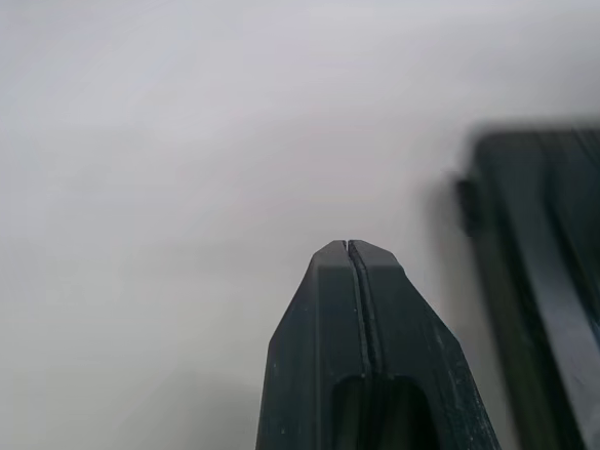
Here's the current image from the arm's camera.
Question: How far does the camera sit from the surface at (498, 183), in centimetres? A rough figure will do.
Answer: About 16 centimetres

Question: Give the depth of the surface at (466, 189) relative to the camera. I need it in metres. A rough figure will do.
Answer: About 0.16 metres

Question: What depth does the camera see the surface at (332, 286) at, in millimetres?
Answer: About 69 millimetres

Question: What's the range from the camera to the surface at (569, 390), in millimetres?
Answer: About 104 millimetres

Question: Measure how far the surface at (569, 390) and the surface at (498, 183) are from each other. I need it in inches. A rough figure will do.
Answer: About 3 inches

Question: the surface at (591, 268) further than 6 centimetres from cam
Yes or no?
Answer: Yes

